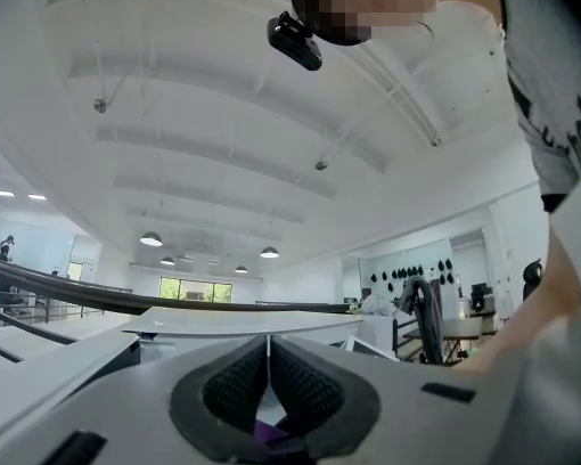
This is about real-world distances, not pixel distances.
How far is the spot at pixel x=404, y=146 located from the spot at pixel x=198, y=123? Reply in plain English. Going straight from the spot at pixel x=404, y=146 to the spot at pixel x=198, y=123 covers 12.7 feet.
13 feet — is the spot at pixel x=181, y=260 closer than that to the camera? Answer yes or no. no
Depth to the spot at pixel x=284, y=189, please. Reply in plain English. From the viewpoint of this photo, the spot at pixel x=284, y=189 is 14.9 feet away.
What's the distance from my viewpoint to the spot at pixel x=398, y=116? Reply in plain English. The depth at the spot at pixel x=398, y=116 is 7.9 feet.
